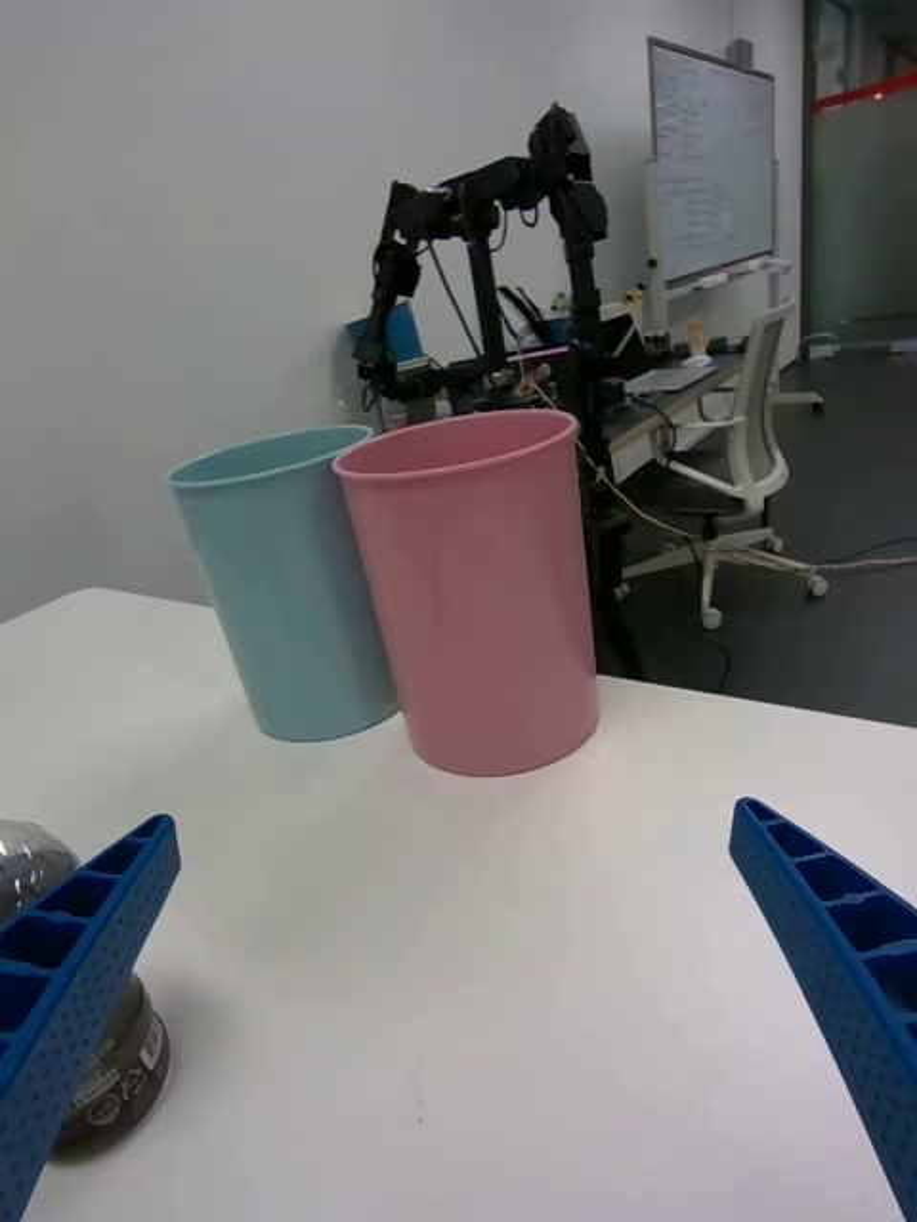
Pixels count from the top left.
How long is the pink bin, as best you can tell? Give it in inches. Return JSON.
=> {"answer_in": 10.5}
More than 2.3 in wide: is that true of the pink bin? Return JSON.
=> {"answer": true}
